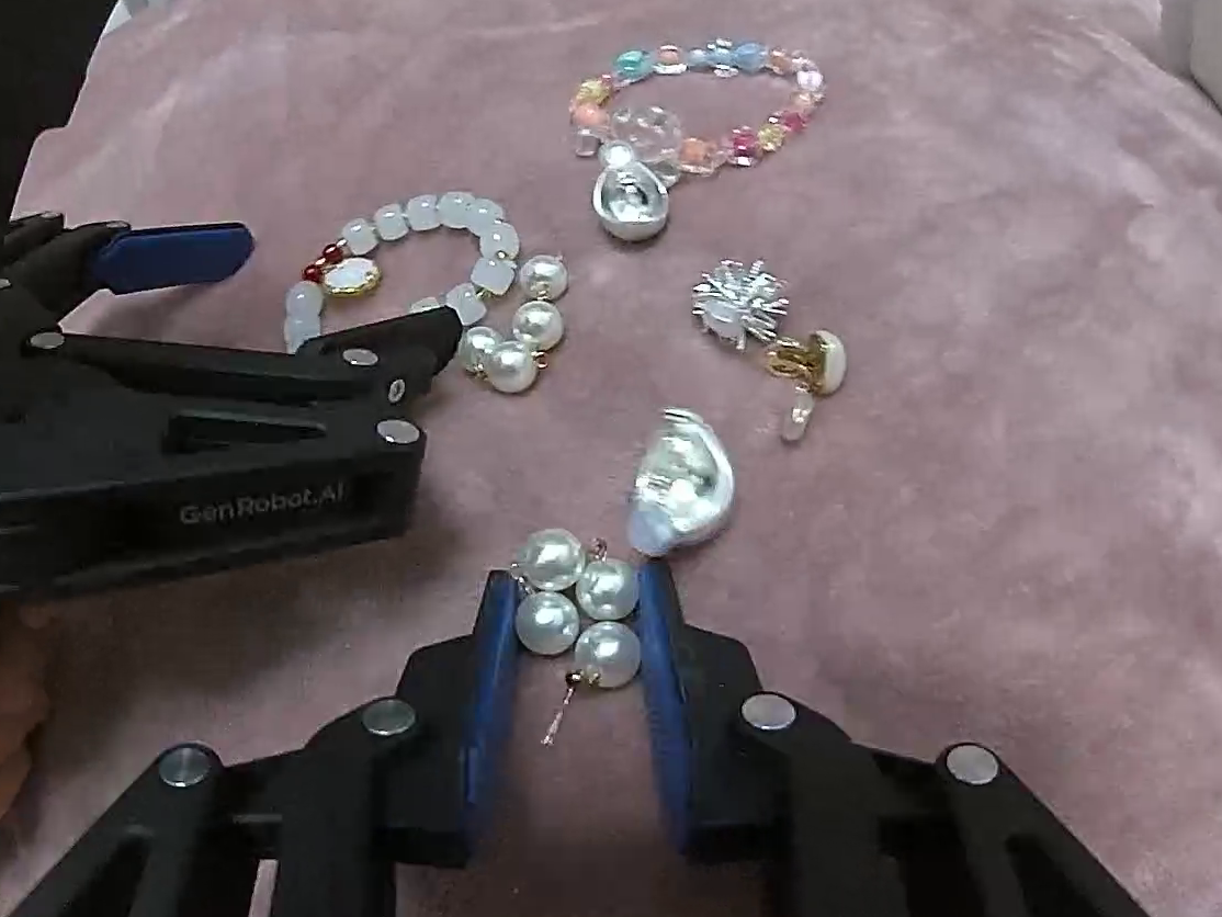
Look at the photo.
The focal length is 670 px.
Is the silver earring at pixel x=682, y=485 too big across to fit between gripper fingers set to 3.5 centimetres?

no

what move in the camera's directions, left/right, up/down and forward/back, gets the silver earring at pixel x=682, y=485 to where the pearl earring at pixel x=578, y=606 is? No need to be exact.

left 2 centimetres, then down 2 centimetres, then back 1 centimetre

